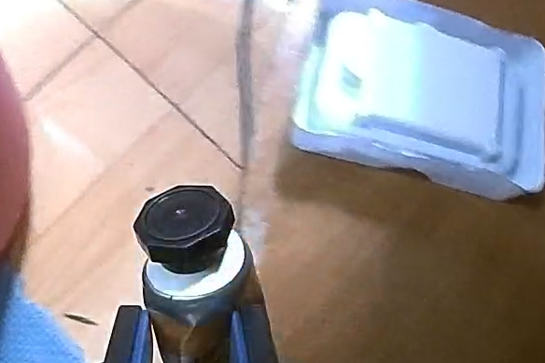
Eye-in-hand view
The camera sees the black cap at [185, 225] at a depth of 110 millimetres.
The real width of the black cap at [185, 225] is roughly 18 millimetres.
